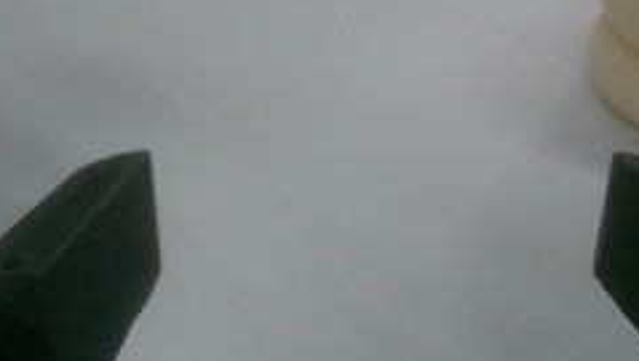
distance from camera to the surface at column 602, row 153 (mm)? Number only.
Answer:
232
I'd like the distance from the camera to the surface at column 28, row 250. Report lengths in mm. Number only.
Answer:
67
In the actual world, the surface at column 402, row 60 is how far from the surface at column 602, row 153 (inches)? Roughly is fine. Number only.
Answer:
4
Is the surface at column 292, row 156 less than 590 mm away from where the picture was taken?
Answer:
yep
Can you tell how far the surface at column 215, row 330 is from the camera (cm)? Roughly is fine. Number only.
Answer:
20
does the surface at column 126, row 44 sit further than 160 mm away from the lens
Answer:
yep
